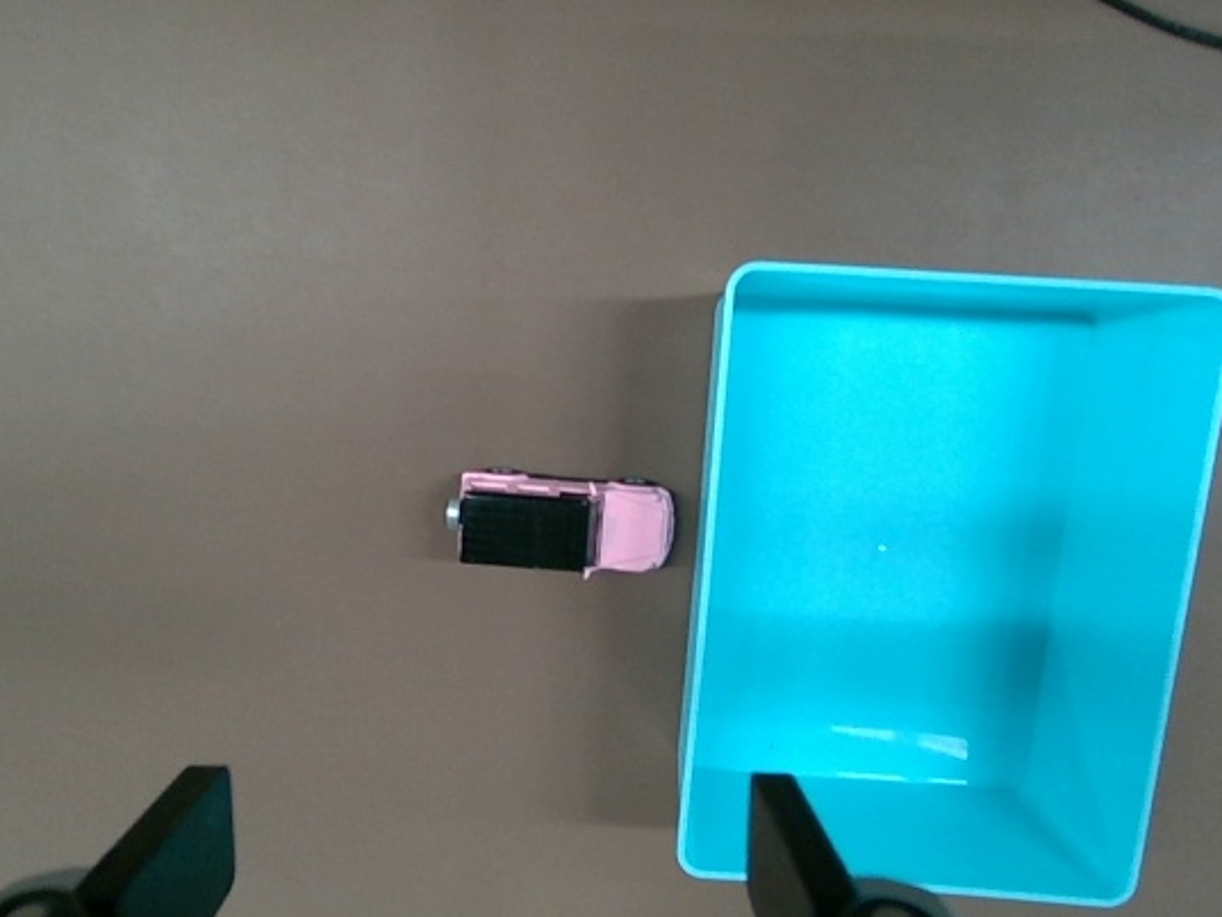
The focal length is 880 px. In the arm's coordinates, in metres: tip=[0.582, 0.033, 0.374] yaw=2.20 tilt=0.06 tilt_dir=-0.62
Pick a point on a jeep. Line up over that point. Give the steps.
Jeep: pixel (563, 529)
Spot straight below the gripper: (562, 502)
Offset right in the picture ≈ 0.000 m
Offset up in the picture ≈ -0.015 m
Picture right, in the arm's axes = (cos(yaw), sin(yaw)) = (cos(2.20), sin(2.20)) = (-0.589, 0.808)
Picture up, in the arm's axes = (-sin(yaw), cos(yaw)) = (-0.808, -0.589)
Move = offset right * picture right + offset up * picture up = 0.000 * (-0.589, 0.808) + (-0.015) * (-0.808, -0.589) = (0.012, 0.009) m
New position = tip + move = (0.582, 0.033) + (0.012, 0.009) = (0.594, 0.042) m
Length of the move = sqrt(0.012^2 + 0.009^2) = 0.015 m
Lined up before moving (within 0.02 m)? 0.015 < 0.02, so yes
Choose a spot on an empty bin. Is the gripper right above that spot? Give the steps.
Empty bin: pixel (918, 579)
Spot straight below the gripper: (562, 502)
Offset right in the picture ≈ 0.199 m
Offset up in the picture ≈ -0.051 m
Picture right, in the arm's axes = (cos(yaw), sin(yaw)) = (cos(2.20), sin(2.20)) = (-0.589, 0.808)
Picture up, in the arm's axes = (-sin(yaw), cos(yaw)) = (-0.808, -0.589)
Move = offset right * picture right + offset up * picture up = 0.199 * (-0.589, 0.808) + (-0.051) * (-0.808, -0.589) = (-0.076, 0.191) m
New position = tip + move = (0.582, 0.033) + (-0.076, 0.191) = (0.506, 0.224) m
Length of the move = sqrt((-0.076)^2 + 0.191^2) = 0.206 m
Lined up (within 0.02 m)? 0.206 >= 0.02, so no
